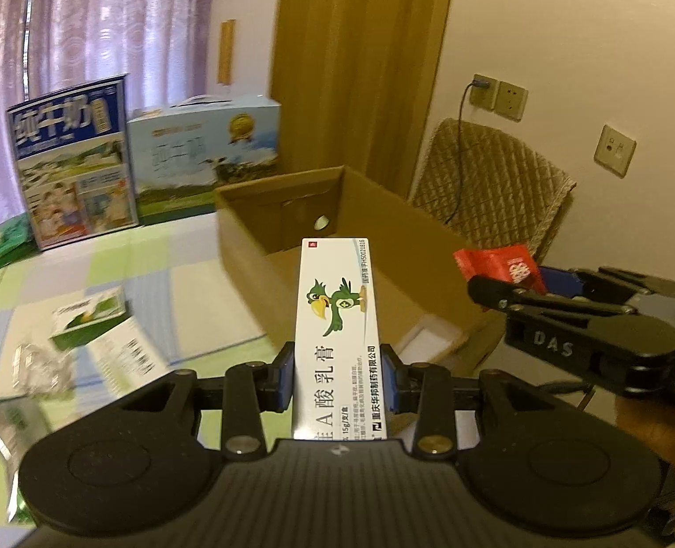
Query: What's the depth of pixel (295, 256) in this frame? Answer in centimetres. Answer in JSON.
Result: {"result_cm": 52}
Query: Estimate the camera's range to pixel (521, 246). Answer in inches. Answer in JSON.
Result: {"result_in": 8}
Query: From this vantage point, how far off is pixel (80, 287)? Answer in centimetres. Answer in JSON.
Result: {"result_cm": 39}
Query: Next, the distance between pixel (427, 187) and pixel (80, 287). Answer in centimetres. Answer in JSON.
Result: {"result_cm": 86}
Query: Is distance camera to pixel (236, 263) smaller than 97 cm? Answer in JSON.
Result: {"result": true}
